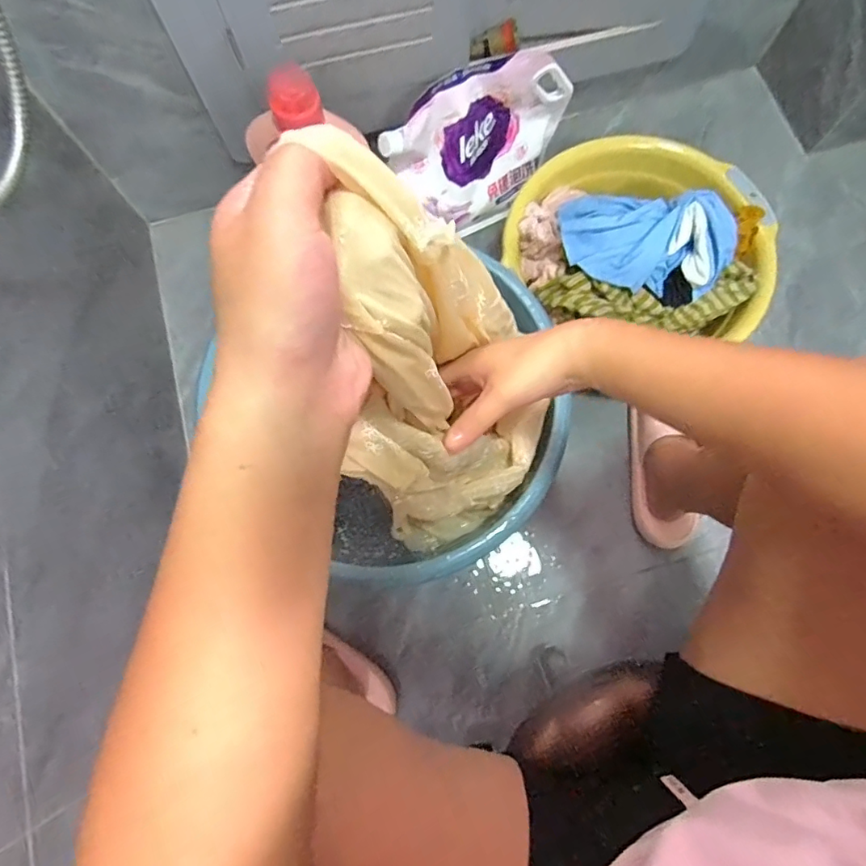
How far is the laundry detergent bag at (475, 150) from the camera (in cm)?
76.7
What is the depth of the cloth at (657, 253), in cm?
67.2
